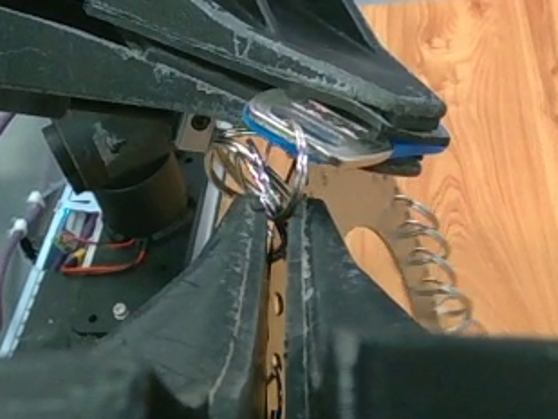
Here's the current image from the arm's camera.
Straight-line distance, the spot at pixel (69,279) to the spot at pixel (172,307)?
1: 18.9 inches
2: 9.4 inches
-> 1: 18.9 inches
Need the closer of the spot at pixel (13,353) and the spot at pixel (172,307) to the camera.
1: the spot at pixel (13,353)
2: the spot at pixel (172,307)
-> 2: the spot at pixel (172,307)
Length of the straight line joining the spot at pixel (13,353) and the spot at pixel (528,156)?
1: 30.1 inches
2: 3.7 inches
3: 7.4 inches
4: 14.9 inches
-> 4: 14.9 inches
